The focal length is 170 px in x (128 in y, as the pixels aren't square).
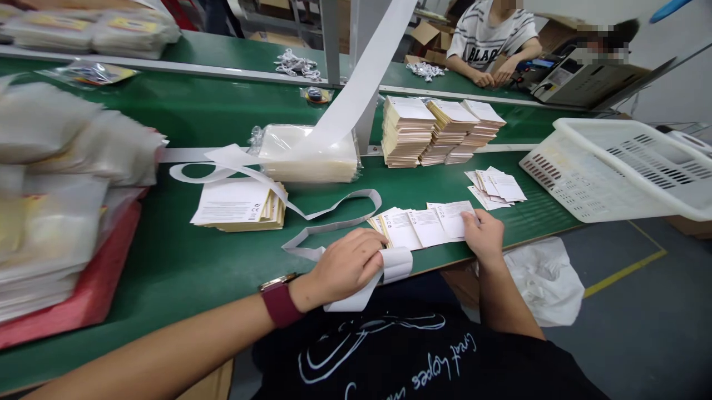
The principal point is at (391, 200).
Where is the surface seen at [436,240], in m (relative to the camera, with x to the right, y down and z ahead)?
(0.082, 0.097, 0.316)

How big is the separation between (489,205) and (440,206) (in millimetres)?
143

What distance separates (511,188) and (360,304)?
1.535 feet

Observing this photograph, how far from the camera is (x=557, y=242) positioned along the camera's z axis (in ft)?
2.208

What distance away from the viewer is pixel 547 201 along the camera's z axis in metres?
0.487

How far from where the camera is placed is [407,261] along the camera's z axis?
0.241 metres

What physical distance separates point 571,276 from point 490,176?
65.4 cm

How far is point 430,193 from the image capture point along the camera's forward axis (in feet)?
1.306

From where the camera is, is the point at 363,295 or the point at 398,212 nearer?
the point at 363,295

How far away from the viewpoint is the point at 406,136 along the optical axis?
321 mm

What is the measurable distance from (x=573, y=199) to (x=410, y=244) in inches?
18.13

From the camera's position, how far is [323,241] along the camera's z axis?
0.282 m

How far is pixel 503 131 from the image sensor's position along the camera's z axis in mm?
1168

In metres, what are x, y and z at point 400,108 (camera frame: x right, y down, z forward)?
(0.016, -0.210, 0.302)

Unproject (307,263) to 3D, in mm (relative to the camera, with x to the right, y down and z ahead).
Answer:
(-126, 128, 264)

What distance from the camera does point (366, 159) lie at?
42.9cm

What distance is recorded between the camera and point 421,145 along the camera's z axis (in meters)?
0.360

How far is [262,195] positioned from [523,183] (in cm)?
63.2

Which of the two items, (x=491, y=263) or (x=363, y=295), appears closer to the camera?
(x=363, y=295)

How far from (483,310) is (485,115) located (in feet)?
1.645
